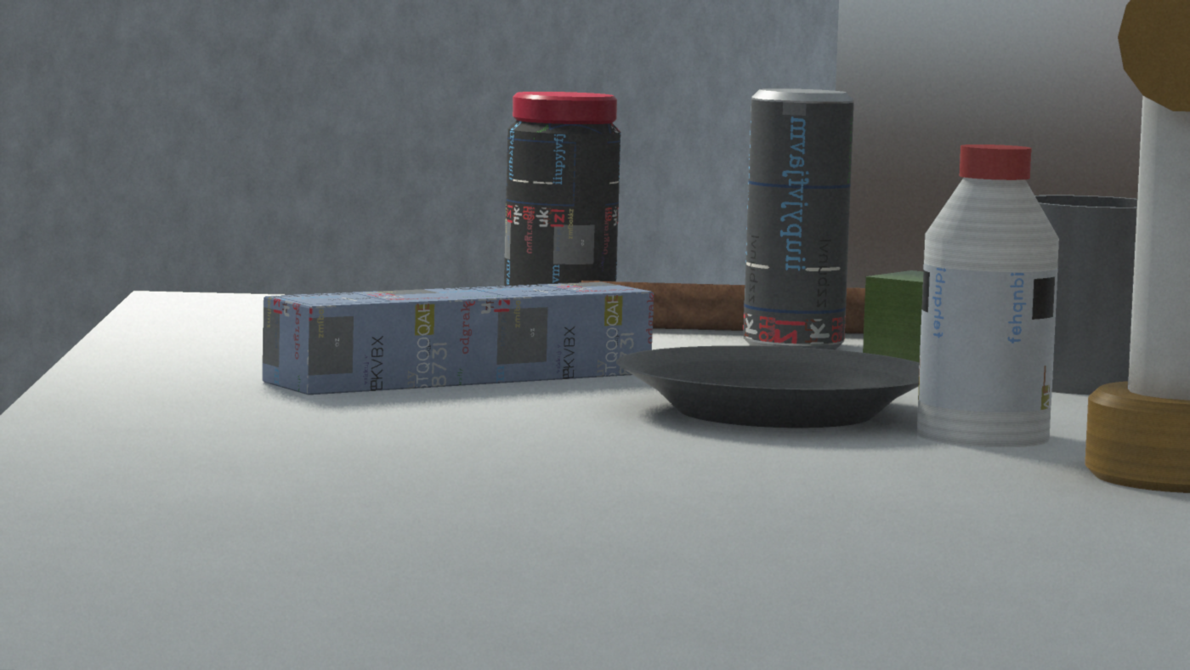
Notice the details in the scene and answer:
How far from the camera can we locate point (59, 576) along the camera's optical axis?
3.222 ft

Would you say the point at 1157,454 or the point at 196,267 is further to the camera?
the point at 196,267

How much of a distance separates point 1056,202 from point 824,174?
4.93 inches

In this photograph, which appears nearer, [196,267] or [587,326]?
[587,326]

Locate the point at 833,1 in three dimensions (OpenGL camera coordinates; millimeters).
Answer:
(529, 741, -6826)

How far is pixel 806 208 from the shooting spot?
1.577 meters

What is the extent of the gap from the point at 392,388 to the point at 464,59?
14.312 ft

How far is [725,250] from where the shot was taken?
258.03 inches

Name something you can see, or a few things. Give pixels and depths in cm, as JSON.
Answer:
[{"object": "bottle", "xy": [988, 308], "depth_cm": 129.0}, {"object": "jar", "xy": [562, 189], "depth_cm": 168.5}]

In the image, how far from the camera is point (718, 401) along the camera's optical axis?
4.355 feet

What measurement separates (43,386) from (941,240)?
1.353ft

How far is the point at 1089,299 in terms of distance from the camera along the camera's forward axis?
4.787 ft

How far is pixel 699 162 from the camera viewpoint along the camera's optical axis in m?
6.437

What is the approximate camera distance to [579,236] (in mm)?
1690

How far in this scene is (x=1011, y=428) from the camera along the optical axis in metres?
1.298

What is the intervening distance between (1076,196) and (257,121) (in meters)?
3.855

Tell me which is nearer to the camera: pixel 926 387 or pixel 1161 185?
pixel 1161 185

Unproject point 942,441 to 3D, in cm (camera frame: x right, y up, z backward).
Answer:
(14.7, -4.5, -130.5)
